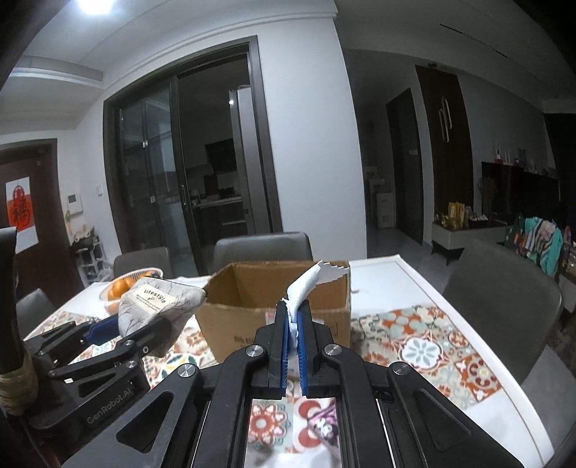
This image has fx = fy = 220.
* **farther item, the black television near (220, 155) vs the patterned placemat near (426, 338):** black television
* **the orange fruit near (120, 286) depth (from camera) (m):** 0.56
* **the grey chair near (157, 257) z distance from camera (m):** 0.82
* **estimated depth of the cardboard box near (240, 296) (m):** 0.46
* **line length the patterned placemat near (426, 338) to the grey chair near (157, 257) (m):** 0.96
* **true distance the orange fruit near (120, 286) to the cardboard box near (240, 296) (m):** 0.46
